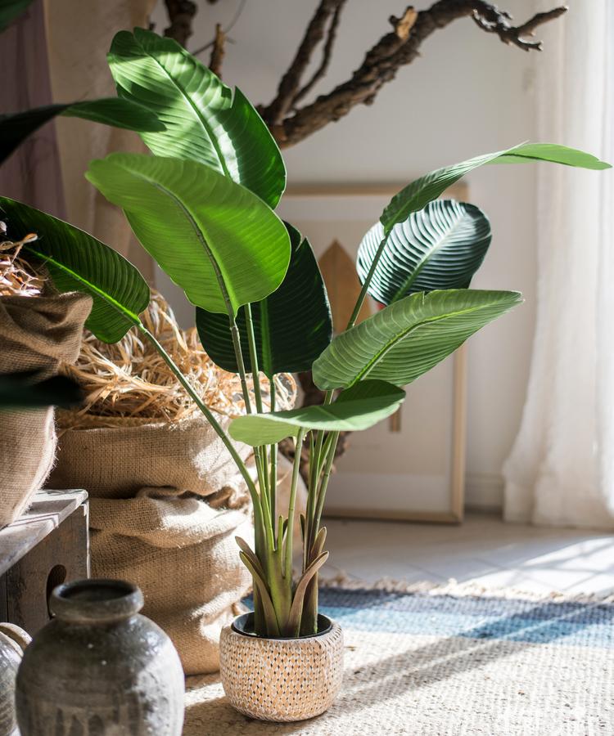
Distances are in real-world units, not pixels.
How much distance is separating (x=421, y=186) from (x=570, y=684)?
0.90 meters

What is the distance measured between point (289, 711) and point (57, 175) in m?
1.12

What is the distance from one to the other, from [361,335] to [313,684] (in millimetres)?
558

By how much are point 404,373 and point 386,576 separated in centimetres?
97

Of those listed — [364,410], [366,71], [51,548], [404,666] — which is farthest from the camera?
[366,71]

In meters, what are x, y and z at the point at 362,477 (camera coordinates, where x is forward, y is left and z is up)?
(2.75, -0.17, -0.34)

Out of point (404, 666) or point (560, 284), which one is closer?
point (404, 666)

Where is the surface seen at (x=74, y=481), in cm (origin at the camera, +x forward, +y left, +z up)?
(150, 39, -19)

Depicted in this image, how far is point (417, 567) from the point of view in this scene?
2.24 metres

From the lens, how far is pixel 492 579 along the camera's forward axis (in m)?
2.15

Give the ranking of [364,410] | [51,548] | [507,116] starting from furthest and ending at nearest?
[507,116]
[51,548]
[364,410]

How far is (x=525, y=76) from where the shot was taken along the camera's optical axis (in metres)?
2.61

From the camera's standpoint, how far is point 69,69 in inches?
79.1

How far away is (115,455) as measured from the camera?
1481mm

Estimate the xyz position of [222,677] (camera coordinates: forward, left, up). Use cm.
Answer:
(141, 13, -49)

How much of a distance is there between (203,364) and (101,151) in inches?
27.7

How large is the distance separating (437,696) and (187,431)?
2.01 feet

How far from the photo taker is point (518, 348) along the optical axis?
2.71m

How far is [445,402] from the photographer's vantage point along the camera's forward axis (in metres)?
2.70

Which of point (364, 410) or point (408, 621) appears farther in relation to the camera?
point (408, 621)

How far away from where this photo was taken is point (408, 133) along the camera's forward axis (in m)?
2.68

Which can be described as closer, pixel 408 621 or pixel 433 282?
pixel 433 282

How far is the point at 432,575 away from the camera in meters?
2.18
